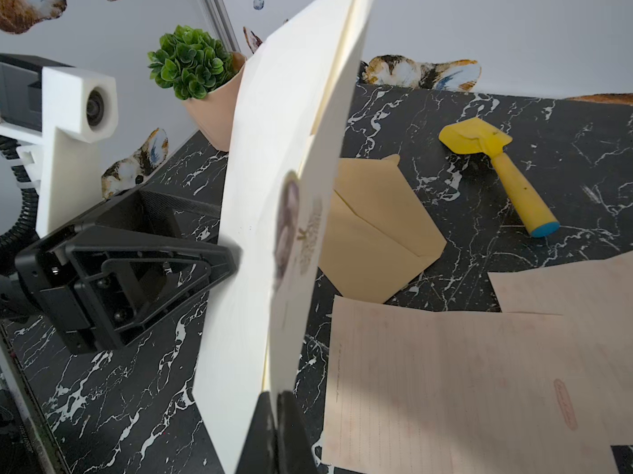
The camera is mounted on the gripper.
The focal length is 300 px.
Q1. Tell me how far into the scene the spot at [613, 379] sits, measured from the camera. Answer in a sentence.
A1. Its depth is about 0.272 m.

Q2. Please estimate how far the spot at [618, 13] lies from the spot at [561, 297]. Answer in a sentence.
A2. It's about 0.337 m.

Q3. Estimate the camera's range to the spot at [13, 6]. Tell me briefly.
A3. About 0.396 m from the camera.

Q4. Tell me how much more distant the spot at [127, 177] is than the spot at [561, 297]. Answer in a sentence.
A4. The spot at [127, 177] is 0.309 m farther back.

Q5. closer one? the spot at [618, 13] / the spot at [205, 454]
Answer in a sentence.
A5. The spot at [205, 454] is in front.

Q6. In this photo, does the spot at [514, 19] lie less than 0.2 m from the point the shot was taken from?
A6. No

